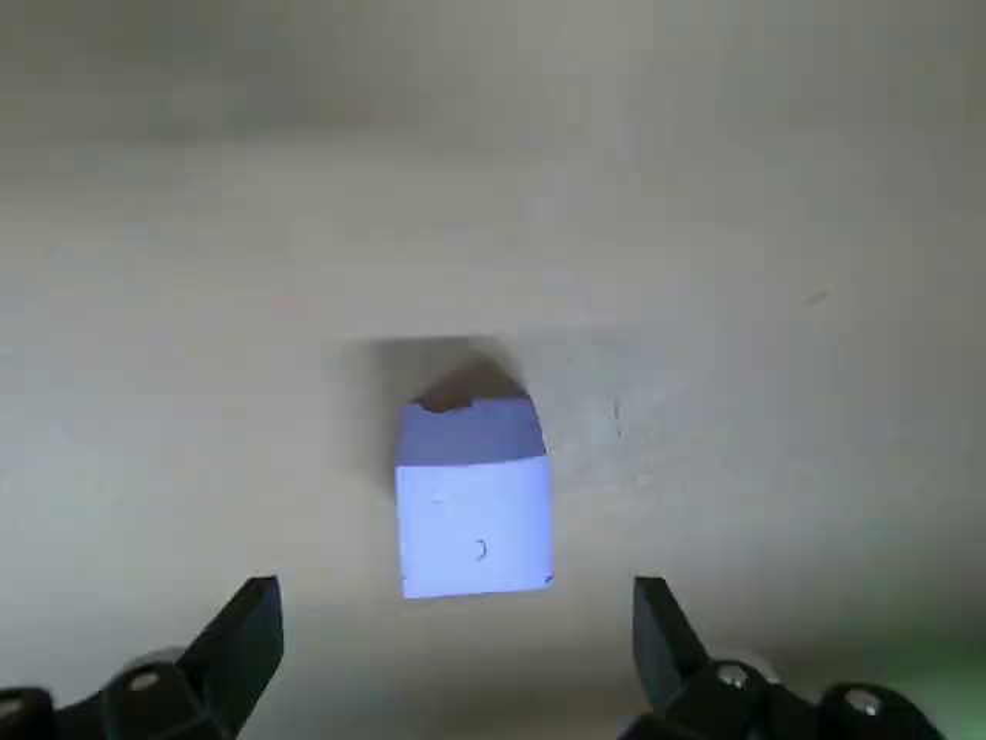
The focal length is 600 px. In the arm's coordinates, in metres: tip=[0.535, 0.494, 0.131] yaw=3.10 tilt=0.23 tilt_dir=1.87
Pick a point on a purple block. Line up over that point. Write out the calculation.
Purple block: at (473, 500)
Going straight down, the gripper lands at: (458, 466)
Offset right in the image ≈ 0.006 m
Offset up in the image ≈ -0.013 m
Image right, in the arm's axes = (cos(yaw), sin(yaw)) = (cos(3.10), sin(3.10)) = (-0.999, 0.042)
Image up, in the arm's axes = (-sin(yaw), cos(yaw)) = (-0.042, -0.999)
Move = offset right × image right + offset up × image up = 0.006 × (-0.999, 0.042) + (-0.013) × (-0.042, -0.999) = (-0.005, 0.013) m
New position = tip + move = (0.535, 0.494) + (-0.005, 0.013) = (0.530, 0.507) m
Distance to move = √((-0.005)² + 0.013²) = 0.014 m
Lined up to begin with (within 0.02 m)? 0.014 < 0.02, so yes
